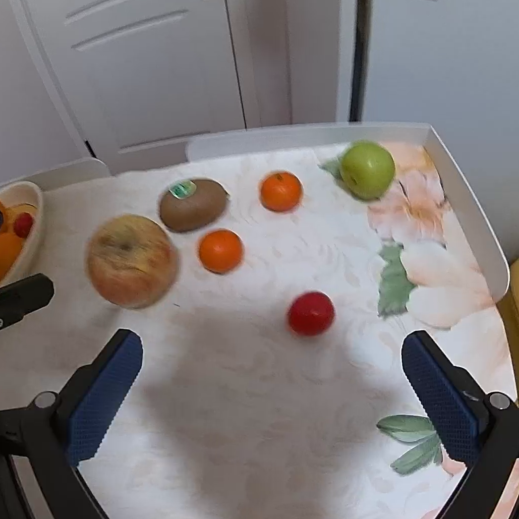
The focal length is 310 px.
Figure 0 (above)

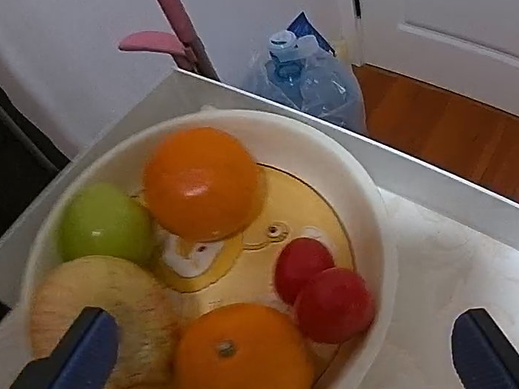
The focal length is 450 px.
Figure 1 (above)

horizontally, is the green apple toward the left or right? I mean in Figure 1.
left
